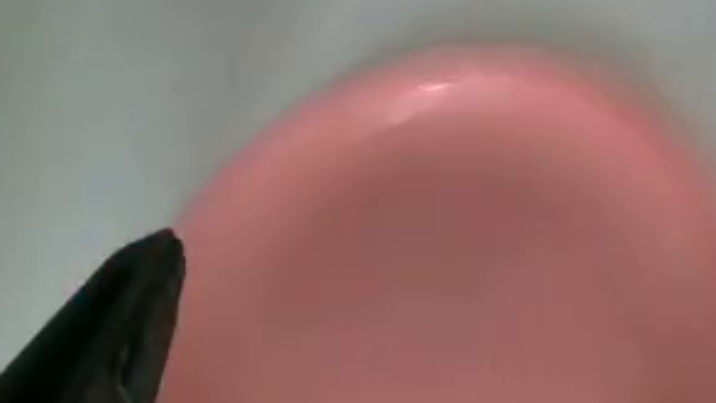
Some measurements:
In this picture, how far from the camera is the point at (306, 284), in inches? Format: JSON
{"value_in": 8.7}
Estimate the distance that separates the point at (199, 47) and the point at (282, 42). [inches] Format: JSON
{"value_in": 1.4}
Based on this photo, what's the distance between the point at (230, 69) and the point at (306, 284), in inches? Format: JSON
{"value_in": 4.2}
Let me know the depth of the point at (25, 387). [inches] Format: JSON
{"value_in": 3.5}
